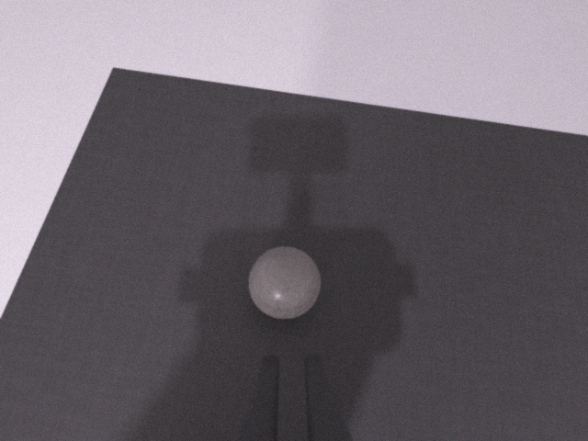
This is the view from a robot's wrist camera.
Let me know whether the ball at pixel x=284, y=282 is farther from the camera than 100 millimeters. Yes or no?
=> Yes.
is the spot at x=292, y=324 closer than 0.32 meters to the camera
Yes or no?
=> Yes.
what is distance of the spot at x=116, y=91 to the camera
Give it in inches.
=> ~12.8 inches.
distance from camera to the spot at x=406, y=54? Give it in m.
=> ~1.247 meters.
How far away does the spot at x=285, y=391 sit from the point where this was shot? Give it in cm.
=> ~23.9 centimeters.
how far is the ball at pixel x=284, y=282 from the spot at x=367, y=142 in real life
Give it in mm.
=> ~137 millimeters.
